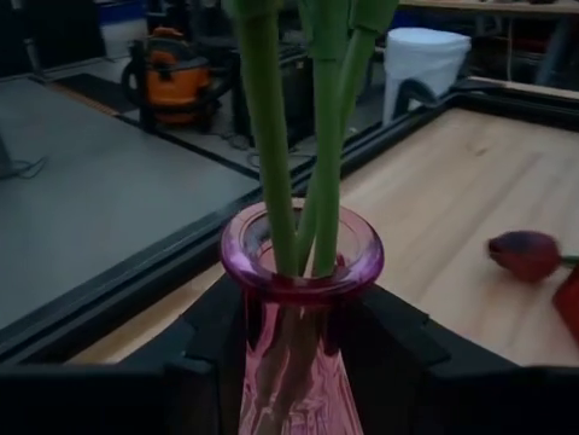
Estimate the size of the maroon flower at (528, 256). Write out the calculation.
Actual span ≈ 4.5 cm
Opposite edges: (490, 256), (561, 256)
Span in the image = 561 − 490 = 71 px
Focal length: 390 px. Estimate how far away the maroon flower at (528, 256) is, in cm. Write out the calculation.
Depth = focal length × actual span ÷ span in the image = 390 × 4.5 ÷ 71 = 24.7 cm
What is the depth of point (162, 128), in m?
2.602
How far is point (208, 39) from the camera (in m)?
3.275
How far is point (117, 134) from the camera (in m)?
2.563
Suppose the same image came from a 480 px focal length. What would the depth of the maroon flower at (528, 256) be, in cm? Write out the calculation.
Depth = focal length × actual span ÷ span in the image = 480 × 4.5 ÷ 71 = 30.4 cm
